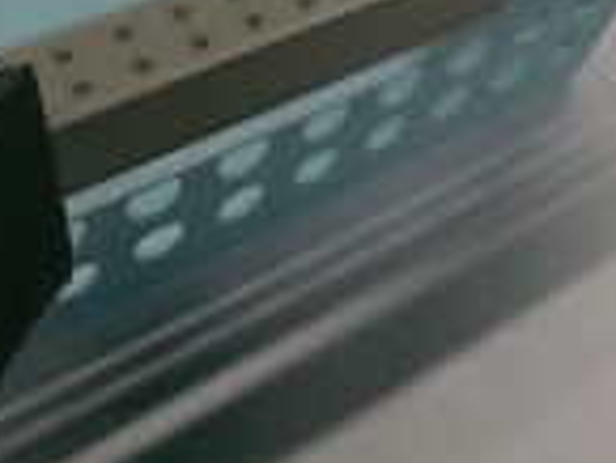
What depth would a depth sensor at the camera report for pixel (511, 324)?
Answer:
17.6 cm
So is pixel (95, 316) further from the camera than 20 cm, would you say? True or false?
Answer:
False
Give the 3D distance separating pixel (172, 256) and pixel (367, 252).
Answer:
3.8 cm
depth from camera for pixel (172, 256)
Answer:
16.6 cm
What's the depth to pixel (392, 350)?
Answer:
17.3 cm
